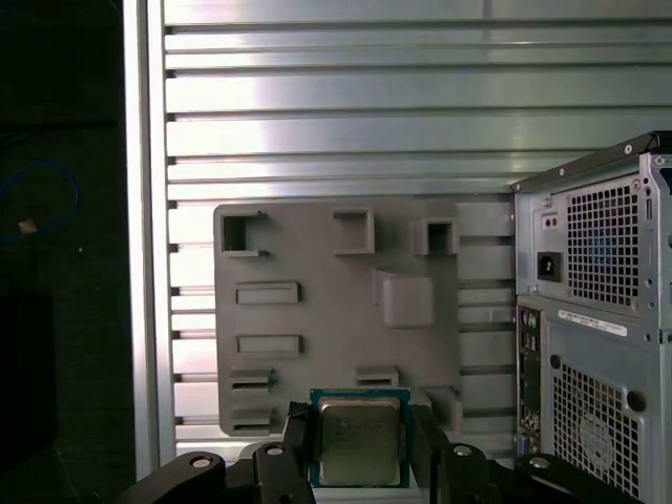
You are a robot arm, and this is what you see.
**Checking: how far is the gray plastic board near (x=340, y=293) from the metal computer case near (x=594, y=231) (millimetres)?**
201 millimeters

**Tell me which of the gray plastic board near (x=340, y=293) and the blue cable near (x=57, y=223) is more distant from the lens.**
the blue cable

